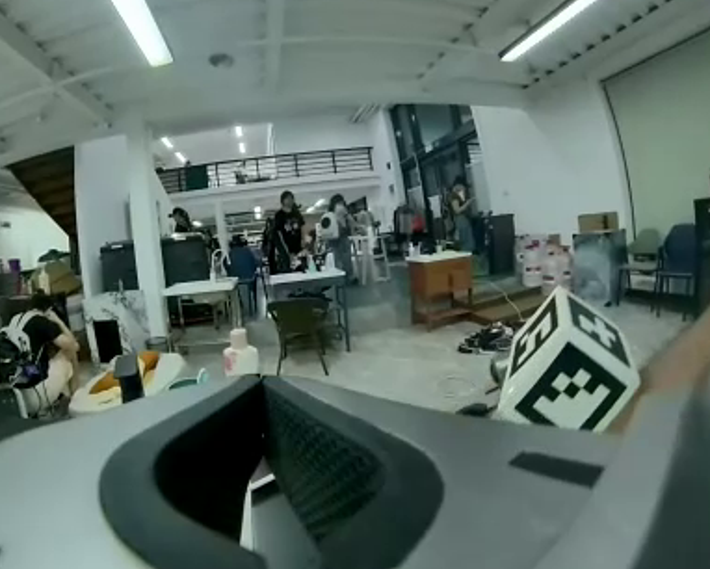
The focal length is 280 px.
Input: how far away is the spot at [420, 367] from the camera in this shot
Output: 2.48 m
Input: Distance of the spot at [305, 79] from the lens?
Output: 2.63 m
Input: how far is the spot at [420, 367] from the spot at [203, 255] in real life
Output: 2.49 m
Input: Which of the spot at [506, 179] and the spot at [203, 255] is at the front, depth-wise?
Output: The spot at [203, 255]
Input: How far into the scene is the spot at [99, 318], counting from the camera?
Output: 1.87 m
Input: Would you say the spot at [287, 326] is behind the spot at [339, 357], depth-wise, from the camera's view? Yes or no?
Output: No
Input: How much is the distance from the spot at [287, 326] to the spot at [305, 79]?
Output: 2.67 m
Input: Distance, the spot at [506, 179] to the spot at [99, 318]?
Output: 6.20 m
